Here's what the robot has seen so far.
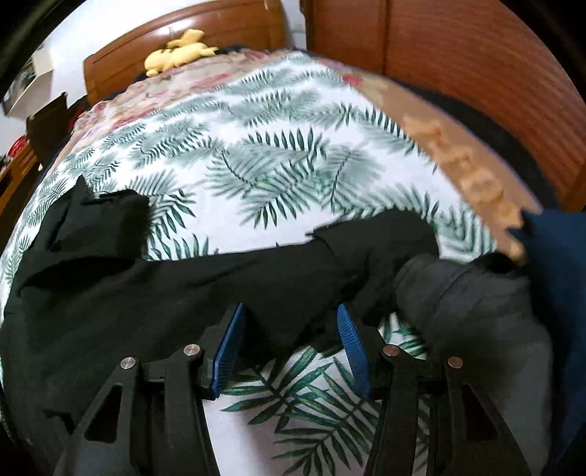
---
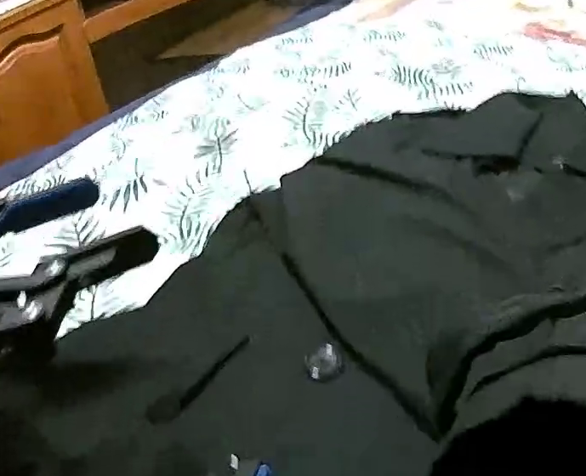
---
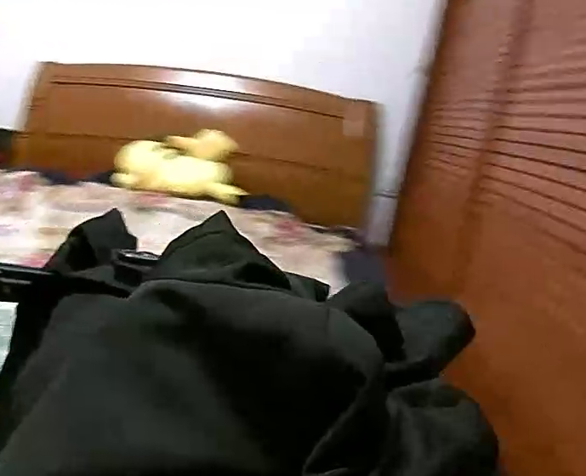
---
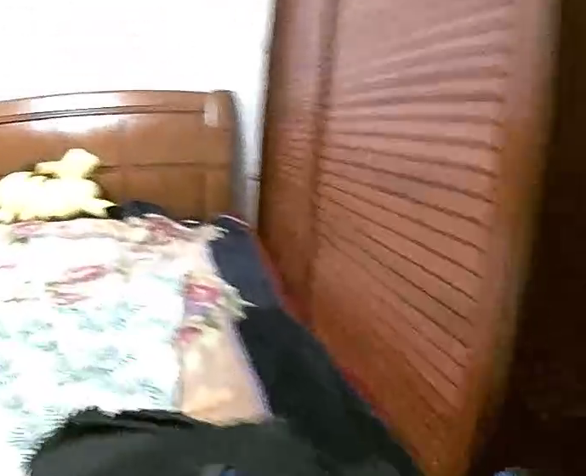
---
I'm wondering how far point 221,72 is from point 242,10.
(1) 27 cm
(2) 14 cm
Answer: (1) 27 cm
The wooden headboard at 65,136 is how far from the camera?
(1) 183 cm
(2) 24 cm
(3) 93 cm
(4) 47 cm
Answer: (1) 183 cm
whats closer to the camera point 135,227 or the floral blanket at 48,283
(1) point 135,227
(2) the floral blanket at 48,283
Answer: (2) the floral blanket at 48,283
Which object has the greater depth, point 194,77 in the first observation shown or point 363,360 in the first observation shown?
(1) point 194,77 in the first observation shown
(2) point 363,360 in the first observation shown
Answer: (1) point 194,77 in the first observation shown
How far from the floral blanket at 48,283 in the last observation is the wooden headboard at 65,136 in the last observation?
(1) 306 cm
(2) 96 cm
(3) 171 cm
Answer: (2) 96 cm
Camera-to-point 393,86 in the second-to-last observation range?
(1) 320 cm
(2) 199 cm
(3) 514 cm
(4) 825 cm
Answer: (2) 199 cm
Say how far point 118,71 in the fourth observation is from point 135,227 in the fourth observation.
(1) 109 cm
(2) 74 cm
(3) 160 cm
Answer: (2) 74 cm
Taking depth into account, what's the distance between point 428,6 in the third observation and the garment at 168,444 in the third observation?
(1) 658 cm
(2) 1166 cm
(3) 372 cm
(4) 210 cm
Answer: (4) 210 cm
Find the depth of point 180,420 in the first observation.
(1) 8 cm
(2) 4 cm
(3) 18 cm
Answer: (2) 4 cm
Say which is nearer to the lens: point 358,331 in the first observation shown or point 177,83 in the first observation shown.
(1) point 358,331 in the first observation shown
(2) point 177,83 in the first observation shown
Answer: (1) point 358,331 in the first observation shown
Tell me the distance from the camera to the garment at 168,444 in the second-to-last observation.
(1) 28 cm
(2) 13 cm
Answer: (2) 13 cm
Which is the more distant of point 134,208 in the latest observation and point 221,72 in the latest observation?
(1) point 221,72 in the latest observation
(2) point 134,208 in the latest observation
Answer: (1) point 221,72 in the latest observation
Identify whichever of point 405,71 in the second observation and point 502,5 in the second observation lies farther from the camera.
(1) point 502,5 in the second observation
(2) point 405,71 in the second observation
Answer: (1) point 502,5 in the second observation
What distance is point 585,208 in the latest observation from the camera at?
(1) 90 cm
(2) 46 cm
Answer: (2) 46 cm
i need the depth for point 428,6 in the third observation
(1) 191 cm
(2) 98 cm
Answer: (1) 191 cm
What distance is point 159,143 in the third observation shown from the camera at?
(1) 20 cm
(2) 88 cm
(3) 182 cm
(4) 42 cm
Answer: (3) 182 cm
